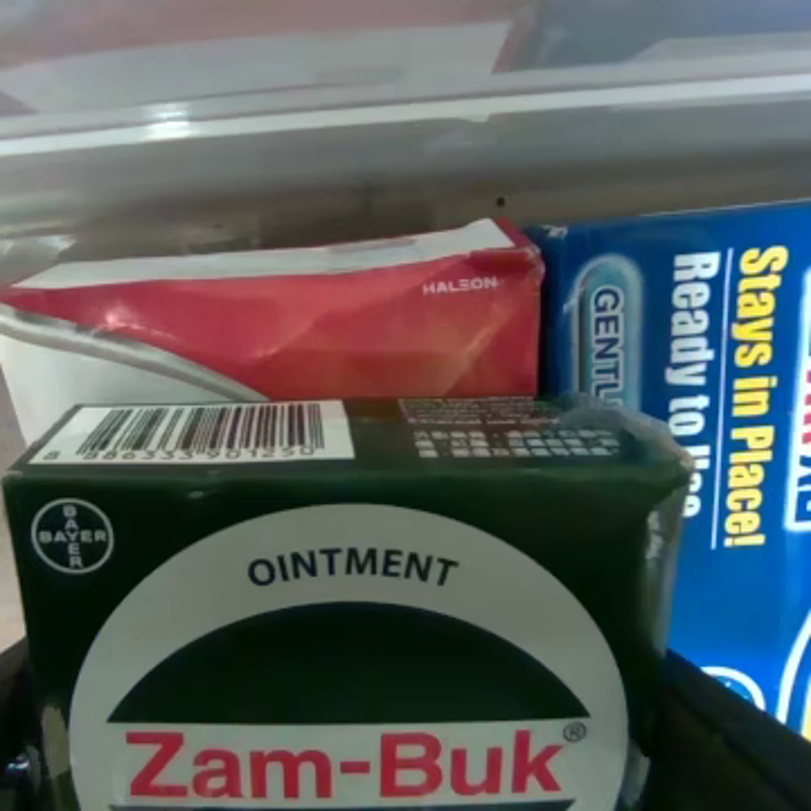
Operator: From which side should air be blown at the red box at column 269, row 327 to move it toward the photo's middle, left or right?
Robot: left
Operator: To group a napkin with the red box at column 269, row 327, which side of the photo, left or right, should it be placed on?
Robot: left
